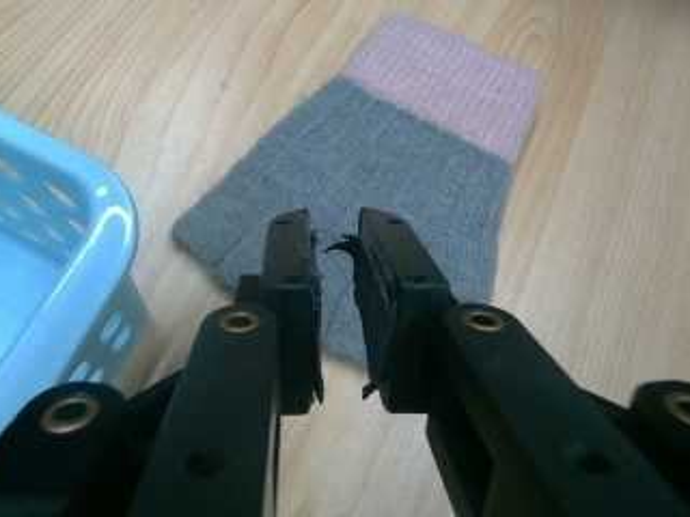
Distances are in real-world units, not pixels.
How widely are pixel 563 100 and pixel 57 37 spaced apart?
239 millimetres

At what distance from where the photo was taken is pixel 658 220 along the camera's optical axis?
0.220 m

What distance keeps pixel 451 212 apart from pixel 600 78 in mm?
128

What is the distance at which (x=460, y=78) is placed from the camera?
206 mm

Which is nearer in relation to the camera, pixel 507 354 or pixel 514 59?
pixel 507 354

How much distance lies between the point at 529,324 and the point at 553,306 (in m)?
0.013

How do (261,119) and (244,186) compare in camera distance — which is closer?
(244,186)

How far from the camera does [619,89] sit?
0.248 meters

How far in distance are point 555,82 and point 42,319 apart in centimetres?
24.7

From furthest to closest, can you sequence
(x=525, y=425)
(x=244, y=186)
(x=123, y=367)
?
(x=244, y=186) > (x=123, y=367) > (x=525, y=425)

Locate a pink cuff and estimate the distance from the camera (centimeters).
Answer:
(451, 82), 20.4 centimeters

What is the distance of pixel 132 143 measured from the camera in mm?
184

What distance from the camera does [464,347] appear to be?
0.071 metres

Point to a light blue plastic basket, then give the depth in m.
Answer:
(93,203), 0.086 m

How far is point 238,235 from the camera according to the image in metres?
0.171

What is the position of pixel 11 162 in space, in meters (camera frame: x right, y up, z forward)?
(-0.072, 0.021, 0.095)

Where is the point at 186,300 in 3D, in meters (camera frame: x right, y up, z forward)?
(-0.057, -0.015, 0.165)

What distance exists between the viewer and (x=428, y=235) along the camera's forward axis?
0.604 feet

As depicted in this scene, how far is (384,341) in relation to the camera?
87 millimetres
